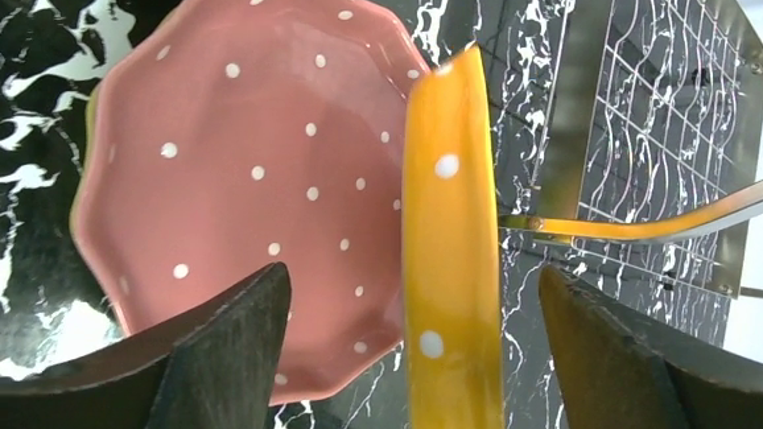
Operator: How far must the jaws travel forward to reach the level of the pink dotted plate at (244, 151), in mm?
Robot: 82
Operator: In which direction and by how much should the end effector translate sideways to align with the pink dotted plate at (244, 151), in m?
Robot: 0.076 to the left
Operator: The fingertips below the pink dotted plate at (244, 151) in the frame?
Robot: yes
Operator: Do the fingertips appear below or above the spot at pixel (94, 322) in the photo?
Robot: above
